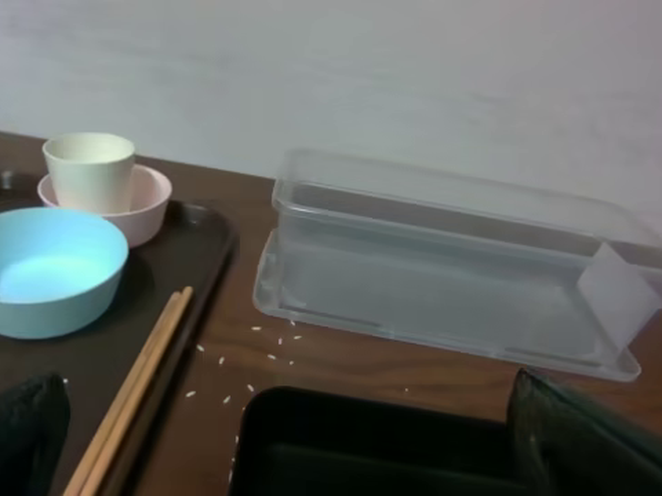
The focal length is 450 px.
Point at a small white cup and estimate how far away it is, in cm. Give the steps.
Position in the image: (80, 171)
Endpoints: (50, 172), (131, 172)
Apparent size = 131 - 50 = 81 px
Real size ≈ 6.5 cm
Depth = focal length × real size / apparent size = 450 × 6.5 / 81 = 36.1 cm
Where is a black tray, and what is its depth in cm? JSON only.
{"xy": [181, 261], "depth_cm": 41.6}
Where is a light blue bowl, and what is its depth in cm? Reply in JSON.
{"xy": [33, 262], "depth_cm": 35.9}
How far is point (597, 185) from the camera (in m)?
0.571
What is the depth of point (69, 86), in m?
0.594
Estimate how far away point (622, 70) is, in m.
0.503
